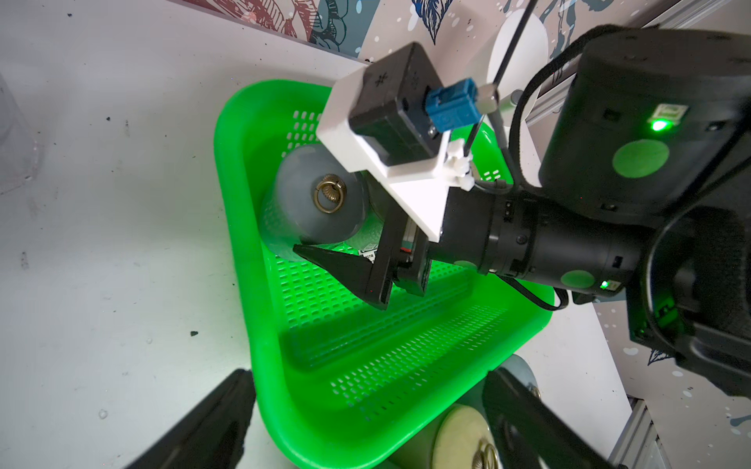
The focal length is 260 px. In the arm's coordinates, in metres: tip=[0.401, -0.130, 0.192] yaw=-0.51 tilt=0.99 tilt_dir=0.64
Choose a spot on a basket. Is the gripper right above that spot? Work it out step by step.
Basket: pixel (358, 372)
Going straight down, the gripper lands at: (264, 360)
Offset right in the image ≈ 0.082 m
Offset up in the image ≈ -0.011 m
Image right, in the arm's axes = (cos(yaw), sin(yaw)) = (cos(-0.51), sin(-0.51)) = (0.873, -0.488)
Image up, in the arm's axes = (-sin(yaw), cos(yaw)) = (0.488, 0.873)
Move = offset right × image right + offset up × image up = 0.082 × (0.873, -0.488) + (-0.011) × (0.488, 0.873) = (0.066, -0.050) m
Goal = tip + move = (0.401, -0.130) + (0.066, -0.050) = (0.467, -0.180) m
Distance to move = √(0.066² + (-0.050)²) = 0.083 m
Lined up (within 0.02 m)? 0.083 ≥ 0.02, so no
